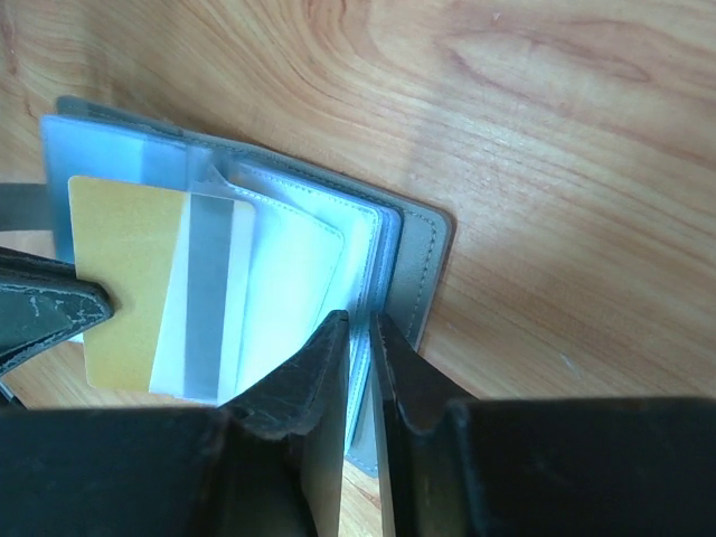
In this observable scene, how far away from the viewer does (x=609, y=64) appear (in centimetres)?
10.2

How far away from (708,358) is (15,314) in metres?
0.194

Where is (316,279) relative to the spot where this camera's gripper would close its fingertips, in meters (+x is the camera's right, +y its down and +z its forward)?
(-0.009, -0.014, 0.002)

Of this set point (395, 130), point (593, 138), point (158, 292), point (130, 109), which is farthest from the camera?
point (130, 109)

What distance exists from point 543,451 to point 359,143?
0.400ft

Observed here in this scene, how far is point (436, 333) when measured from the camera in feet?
0.480

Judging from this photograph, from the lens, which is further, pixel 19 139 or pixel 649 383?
pixel 19 139

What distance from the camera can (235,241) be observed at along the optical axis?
0.512ft

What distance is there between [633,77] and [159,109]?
165mm

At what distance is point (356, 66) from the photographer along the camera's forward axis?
0.446 feet

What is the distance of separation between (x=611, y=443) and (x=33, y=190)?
23.6 centimetres

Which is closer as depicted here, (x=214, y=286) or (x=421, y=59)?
(x=421, y=59)

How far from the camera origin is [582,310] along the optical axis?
12.0 cm

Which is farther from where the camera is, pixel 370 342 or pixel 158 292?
pixel 158 292

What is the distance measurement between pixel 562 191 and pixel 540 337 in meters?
0.039

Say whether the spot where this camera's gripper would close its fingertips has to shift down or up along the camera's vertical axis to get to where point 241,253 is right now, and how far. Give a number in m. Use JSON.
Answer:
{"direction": "up", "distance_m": 0.022}

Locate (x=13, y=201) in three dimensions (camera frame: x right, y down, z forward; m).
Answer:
(-0.142, -0.028, 0.198)

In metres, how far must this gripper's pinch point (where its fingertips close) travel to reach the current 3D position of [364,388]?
0.026

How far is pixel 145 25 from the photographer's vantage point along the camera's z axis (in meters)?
0.180

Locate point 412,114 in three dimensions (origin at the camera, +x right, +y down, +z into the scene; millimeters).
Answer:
(15, -42, 131)

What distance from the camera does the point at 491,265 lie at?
0.130 metres

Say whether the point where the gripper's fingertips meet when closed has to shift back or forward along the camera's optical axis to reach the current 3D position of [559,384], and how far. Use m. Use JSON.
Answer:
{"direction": "back", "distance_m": 0.021}

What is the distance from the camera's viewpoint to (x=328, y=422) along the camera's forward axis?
3.44 inches

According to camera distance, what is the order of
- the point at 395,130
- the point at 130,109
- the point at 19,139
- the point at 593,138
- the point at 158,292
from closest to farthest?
the point at 593,138 → the point at 395,130 → the point at 158,292 → the point at 130,109 → the point at 19,139

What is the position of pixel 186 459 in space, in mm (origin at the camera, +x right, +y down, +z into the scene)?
(-11, 13, 32)

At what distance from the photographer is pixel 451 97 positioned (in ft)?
0.404
